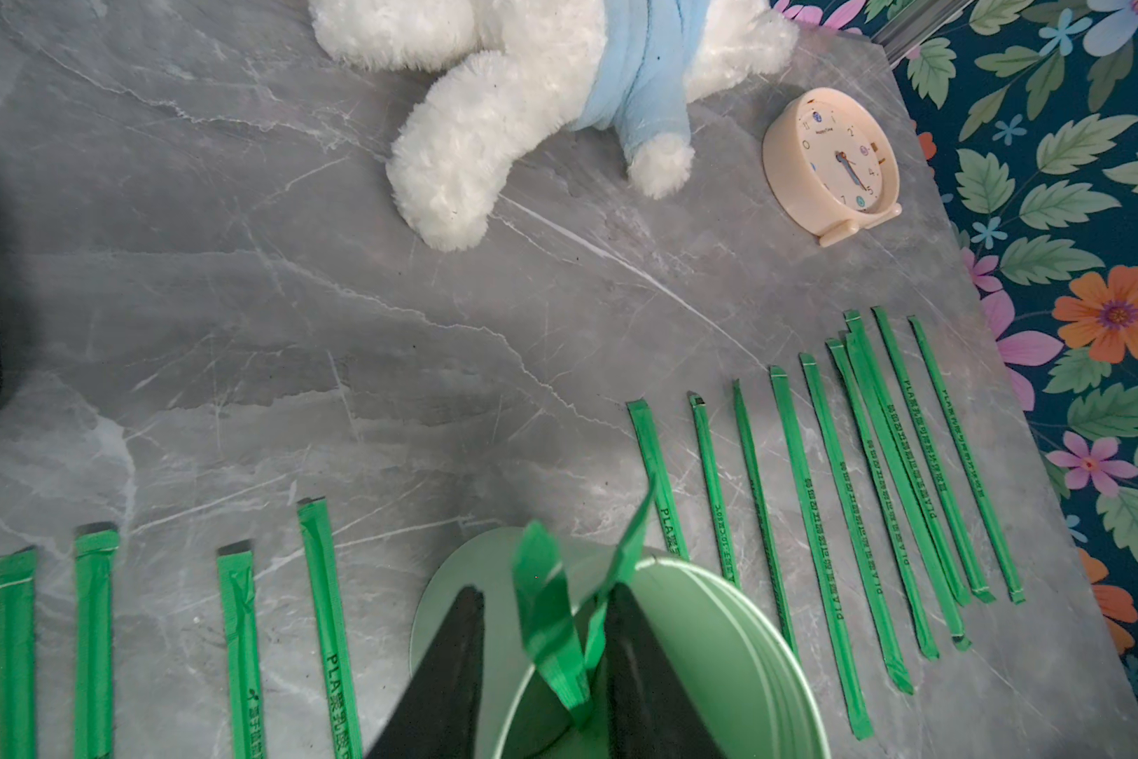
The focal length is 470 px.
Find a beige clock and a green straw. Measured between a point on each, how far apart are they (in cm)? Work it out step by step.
Beige clock: at (833, 173), depth: about 41.7 cm
Green straw: at (921, 336), depth: about 44.4 cm
Gap across the image: about 16.8 cm
Depth gap = 44.4 - 41.7 = 2.7 cm
Straight-line distance = sqrt(gap across the image^2 + depth gap^2) = sqrt(16.8^2 + 2.7^2) = 17.0 cm
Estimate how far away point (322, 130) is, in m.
0.29
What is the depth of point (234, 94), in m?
0.28
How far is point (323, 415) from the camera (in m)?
0.25
